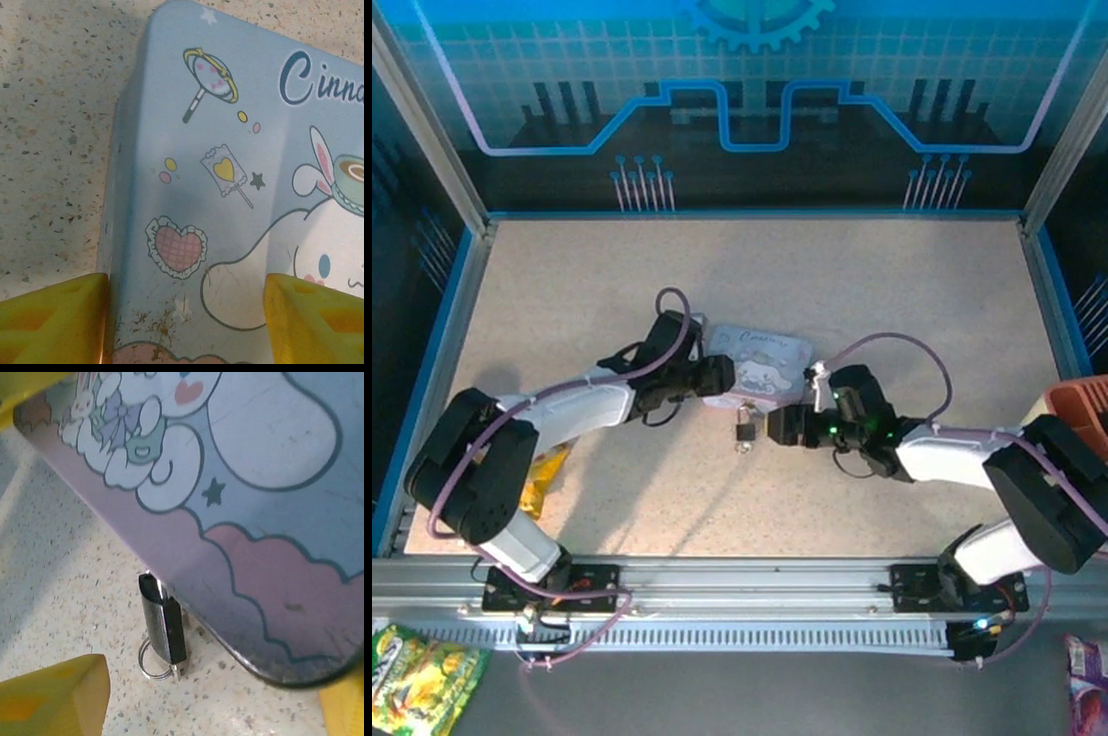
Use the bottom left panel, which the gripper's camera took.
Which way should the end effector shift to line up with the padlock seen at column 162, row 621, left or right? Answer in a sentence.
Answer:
I'd say left.
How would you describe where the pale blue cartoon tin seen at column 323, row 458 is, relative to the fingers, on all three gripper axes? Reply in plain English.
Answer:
1.8 centimetres to the right, 5.9 centimetres up and 0.9 centimetres back to reach the pale blue cartoon tin seen at column 323, row 458.
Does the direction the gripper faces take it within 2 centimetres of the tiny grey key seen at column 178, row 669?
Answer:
no
